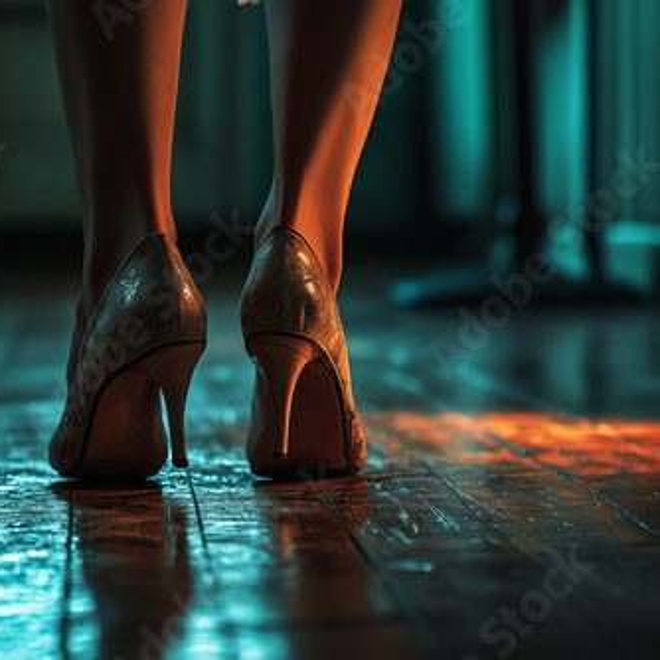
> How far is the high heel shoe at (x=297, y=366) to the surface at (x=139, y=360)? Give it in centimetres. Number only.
10.2
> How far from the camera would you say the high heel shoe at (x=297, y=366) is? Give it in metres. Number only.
1.138
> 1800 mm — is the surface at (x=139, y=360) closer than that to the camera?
Yep.
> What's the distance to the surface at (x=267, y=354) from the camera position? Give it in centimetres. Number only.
114.0
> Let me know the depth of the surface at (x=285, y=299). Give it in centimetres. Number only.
113.9
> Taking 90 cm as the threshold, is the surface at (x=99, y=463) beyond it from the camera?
Yep.
